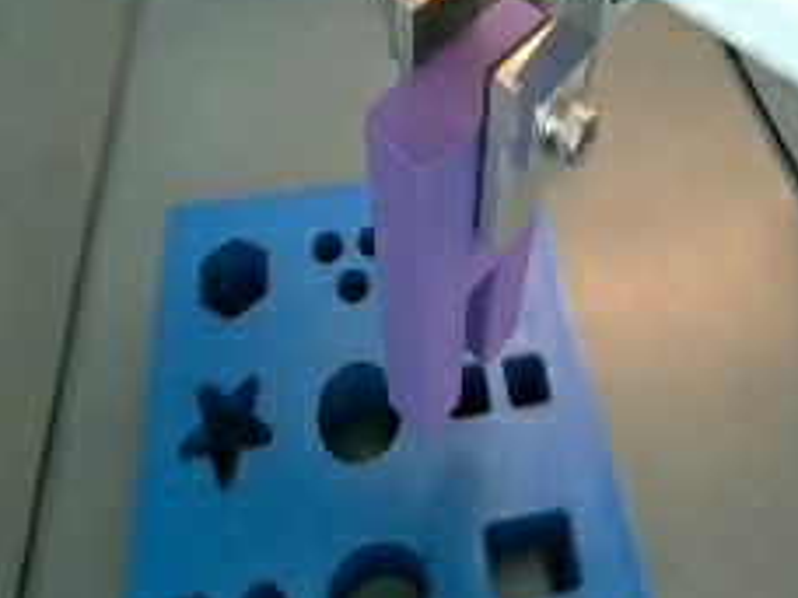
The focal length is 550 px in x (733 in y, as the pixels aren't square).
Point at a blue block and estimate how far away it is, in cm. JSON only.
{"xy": [509, 526], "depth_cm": 26.4}
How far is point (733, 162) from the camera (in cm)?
43.8
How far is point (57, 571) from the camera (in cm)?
28.3
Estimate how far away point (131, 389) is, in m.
0.329
